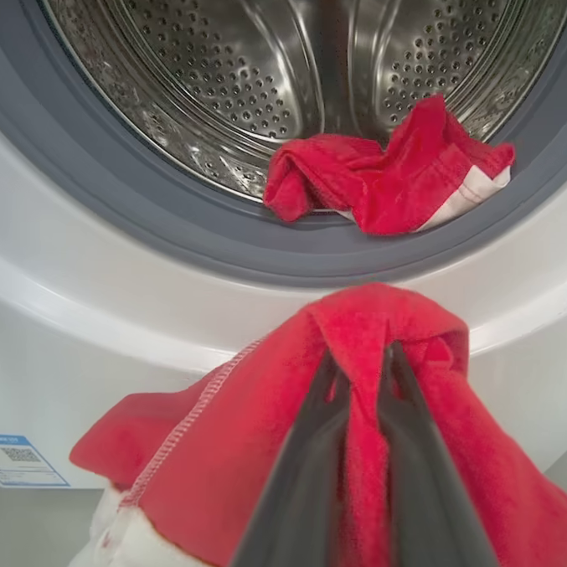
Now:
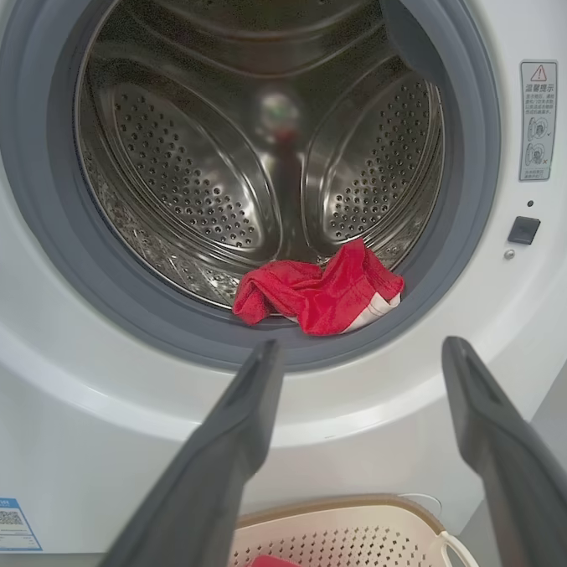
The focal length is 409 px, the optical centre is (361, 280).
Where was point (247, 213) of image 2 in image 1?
[281, 92]
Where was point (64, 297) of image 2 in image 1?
[17, 174]
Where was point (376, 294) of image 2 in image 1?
[473, 169]
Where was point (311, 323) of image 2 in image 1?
[372, 219]
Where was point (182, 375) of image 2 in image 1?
[201, 288]
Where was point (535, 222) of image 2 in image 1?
out of view
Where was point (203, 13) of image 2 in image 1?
out of view
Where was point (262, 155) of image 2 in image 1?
[298, 4]
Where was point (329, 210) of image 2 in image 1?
[383, 85]
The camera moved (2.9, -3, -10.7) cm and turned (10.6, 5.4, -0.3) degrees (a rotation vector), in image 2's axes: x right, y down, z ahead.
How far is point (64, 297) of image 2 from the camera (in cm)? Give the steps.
In image 1: (17, 174)
Lens distortion: too large to triangulate
Depth ≈ 29.2 cm
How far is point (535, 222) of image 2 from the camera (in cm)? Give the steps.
In image 1: out of view, so can't triangulate
Depth ≈ 31.9 cm
